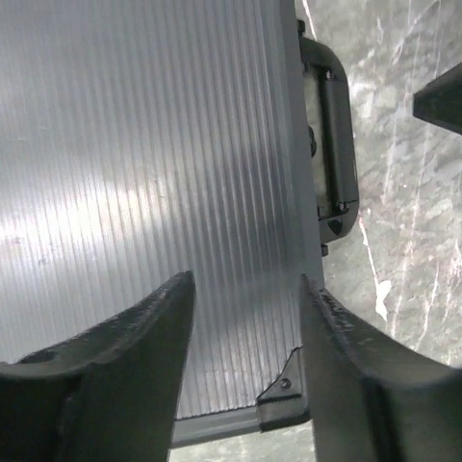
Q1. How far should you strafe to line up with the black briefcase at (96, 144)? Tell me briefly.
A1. 76 millimeters left to line up with the black briefcase at (96, 144).

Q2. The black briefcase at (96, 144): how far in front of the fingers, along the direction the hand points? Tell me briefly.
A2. About 81 millimeters, forward only.

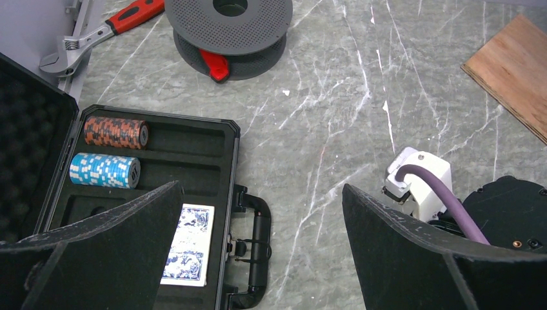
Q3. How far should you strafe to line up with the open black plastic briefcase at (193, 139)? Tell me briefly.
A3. 108 millimeters left to line up with the open black plastic briefcase at (193, 139).

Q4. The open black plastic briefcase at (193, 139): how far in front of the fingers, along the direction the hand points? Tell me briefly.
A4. About 187 millimeters, forward only.

